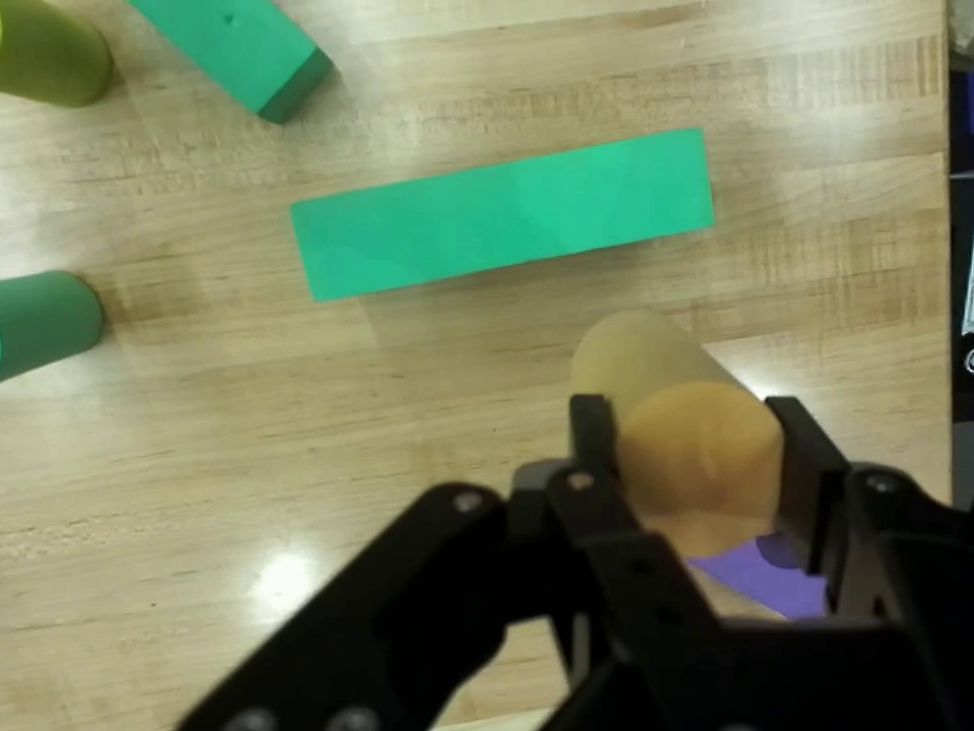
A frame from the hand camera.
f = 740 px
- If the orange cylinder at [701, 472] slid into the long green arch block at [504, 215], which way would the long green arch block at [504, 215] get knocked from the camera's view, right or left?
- left
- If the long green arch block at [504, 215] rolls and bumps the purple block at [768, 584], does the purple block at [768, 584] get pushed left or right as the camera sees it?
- right
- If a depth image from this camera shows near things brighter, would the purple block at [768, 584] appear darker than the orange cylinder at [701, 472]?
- yes
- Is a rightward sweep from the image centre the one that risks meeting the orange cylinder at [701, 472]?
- yes
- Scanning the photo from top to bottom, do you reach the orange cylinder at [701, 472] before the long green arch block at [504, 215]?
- no
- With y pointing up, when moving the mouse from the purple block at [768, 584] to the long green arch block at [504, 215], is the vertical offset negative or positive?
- positive
